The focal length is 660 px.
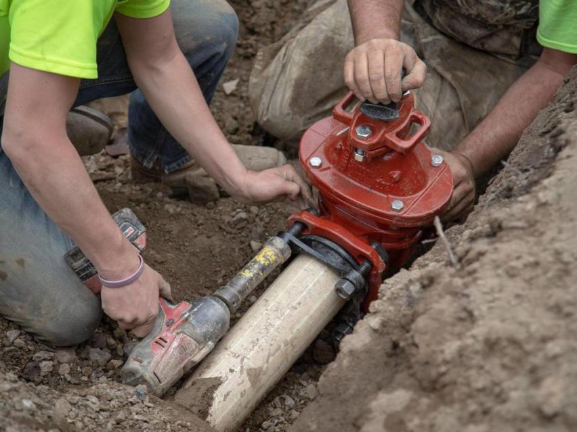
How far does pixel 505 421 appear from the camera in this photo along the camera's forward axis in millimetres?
1101

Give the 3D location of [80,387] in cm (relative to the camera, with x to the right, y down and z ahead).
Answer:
(-62, 51, 199)

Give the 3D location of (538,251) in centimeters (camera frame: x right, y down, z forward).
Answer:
(50, 7, 130)

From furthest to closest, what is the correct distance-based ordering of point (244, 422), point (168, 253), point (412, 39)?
point (412, 39) > point (168, 253) > point (244, 422)

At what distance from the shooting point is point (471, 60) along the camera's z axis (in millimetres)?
3038

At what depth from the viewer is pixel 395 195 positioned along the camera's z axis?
2009 mm

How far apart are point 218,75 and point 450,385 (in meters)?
1.86

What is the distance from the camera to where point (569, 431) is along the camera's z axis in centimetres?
104

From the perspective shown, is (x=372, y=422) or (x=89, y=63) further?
(x=89, y=63)

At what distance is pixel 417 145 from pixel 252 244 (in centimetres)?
91

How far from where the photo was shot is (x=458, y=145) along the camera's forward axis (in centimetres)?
285

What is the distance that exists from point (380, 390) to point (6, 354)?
1267mm

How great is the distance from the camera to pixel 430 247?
8.07 ft

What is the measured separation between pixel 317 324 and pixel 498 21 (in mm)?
1613

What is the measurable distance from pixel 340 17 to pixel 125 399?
6.82 feet

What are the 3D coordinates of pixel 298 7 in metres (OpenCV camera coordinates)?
(0.06, -1.14, 3.61)

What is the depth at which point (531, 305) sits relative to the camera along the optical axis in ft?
4.02

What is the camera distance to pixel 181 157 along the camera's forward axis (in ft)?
9.32

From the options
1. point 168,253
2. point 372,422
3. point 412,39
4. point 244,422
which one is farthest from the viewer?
point 412,39

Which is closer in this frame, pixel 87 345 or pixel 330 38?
pixel 87 345

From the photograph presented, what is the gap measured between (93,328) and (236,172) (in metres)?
0.70

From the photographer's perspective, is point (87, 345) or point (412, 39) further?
point (412, 39)

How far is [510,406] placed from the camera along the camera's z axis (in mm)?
1110
